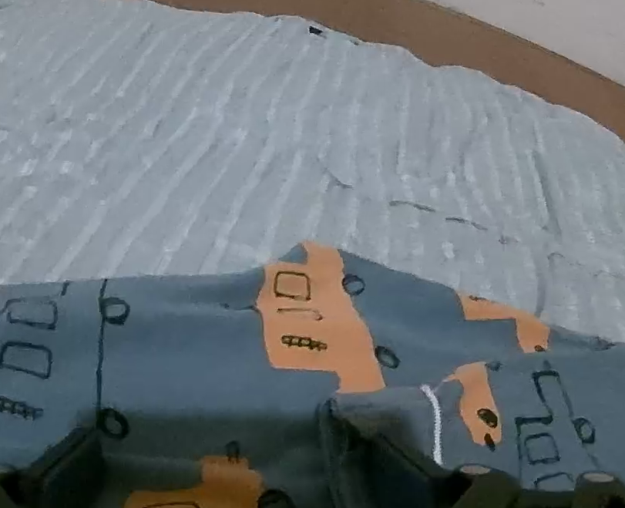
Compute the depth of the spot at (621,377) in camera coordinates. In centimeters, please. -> 23.7 cm.
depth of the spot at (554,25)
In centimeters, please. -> 120.8 cm.
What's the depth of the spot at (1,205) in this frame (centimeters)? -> 23.4 cm.
